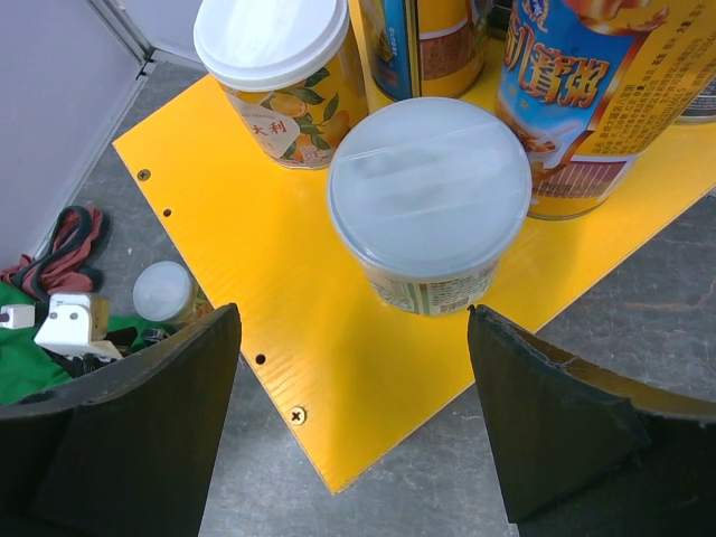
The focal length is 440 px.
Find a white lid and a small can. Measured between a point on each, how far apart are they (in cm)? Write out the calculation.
White lid: at (431, 179), depth ≈ 14.4 cm
Small can: at (426, 44), depth ≈ 19.3 cm
Offset across the image ≈ 7.1 cm
Depth offset = 19.3 − 14.4 = 4.9 cm
Total distance = √(offset across the image² + depth offset²) = √(7.1² + 4.9²) = 8.6 cm
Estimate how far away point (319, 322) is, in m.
0.207
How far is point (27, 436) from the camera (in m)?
0.055
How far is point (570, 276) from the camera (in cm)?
19.5
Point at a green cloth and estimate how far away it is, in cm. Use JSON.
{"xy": [28, 371], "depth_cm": 56.7}
